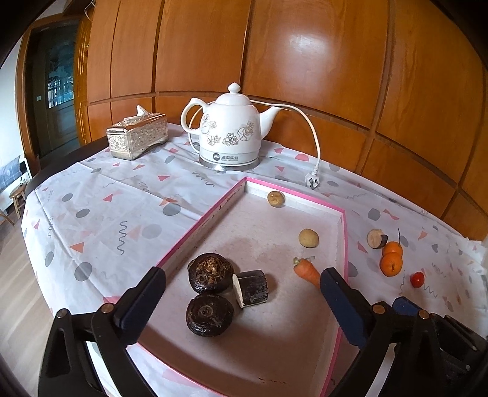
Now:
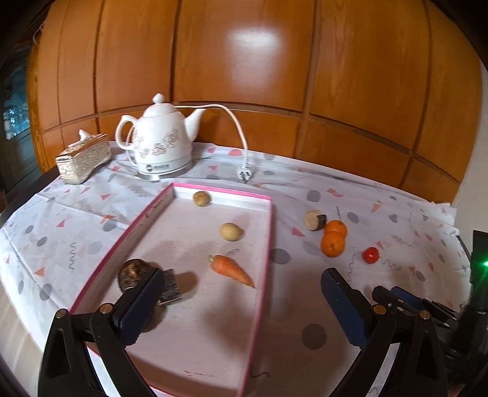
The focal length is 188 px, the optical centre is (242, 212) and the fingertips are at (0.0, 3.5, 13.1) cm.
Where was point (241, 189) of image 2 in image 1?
[315, 196]
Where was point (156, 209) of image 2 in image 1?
[228, 202]
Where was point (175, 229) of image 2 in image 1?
[249, 227]
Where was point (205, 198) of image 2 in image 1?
[280, 198]
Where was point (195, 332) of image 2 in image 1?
[273, 337]
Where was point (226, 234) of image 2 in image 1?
[306, 240]
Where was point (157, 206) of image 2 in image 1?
[230, 198]
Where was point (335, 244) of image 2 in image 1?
[395, 265]
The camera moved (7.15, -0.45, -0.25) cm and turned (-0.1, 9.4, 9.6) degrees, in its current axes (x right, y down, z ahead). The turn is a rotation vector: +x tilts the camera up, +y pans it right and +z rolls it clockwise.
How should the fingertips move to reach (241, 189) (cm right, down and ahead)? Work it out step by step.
In image 1: (315, 196)
Lens distortion: too large to triangulate
Depth ≈ 35.2 cm
Right of the camera = (x − centre x) × depth / focal length = (241 − 242) × 35.2 / 188 = -0.2 cm
Down from the camera = (y − centre y) × depth / focal length = (189 − 212) × 35.2 / 188 = -4.3 cm
From the fingertips = (right, down, depth) − fingertips = (-0.2, -4.3, 35.2) − (0.0, 3.5, 13.1) = (-0.2, -7.8, 22.1) cm
Between the fingers? no
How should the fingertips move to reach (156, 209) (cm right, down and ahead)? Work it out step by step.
In image 1: (228, 202)
Lens distortion: too large to triangulate
Depth ≈ 28.6 cm
Right of the camera ≈ -14.2 cm
Down from the camera ≈ -0.5 cm
From the fingertips = (right, down, depth) − fingertips = (-14.2, -0.5, 28.6) − (0.0, 3.5, 13.1) = (-14.2, -4.0, 15.5) cm
Between the fingers? no
